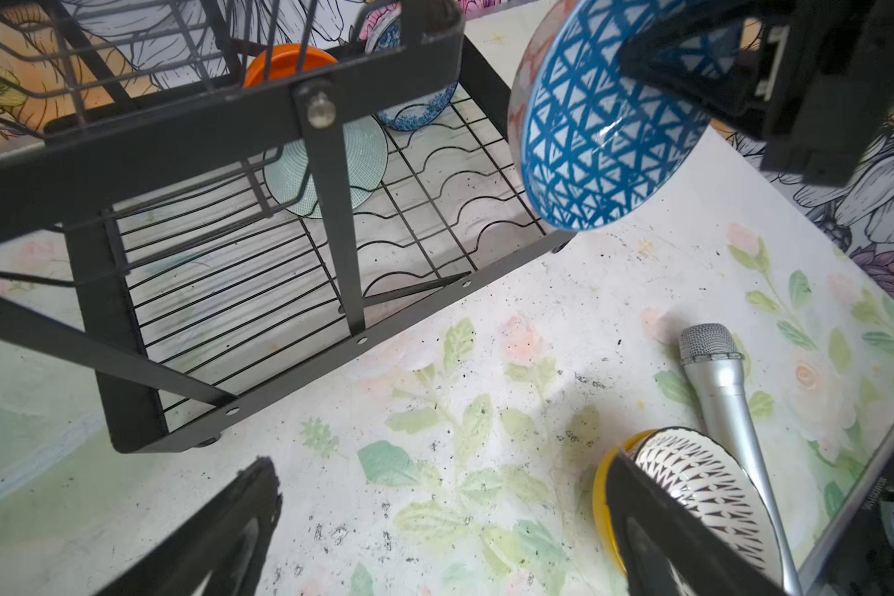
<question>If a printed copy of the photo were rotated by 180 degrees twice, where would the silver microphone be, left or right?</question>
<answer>right</answer>
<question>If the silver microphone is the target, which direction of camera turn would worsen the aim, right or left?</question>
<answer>left</answer>
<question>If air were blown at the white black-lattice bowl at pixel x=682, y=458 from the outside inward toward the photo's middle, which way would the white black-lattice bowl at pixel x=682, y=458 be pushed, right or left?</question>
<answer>left</answer>
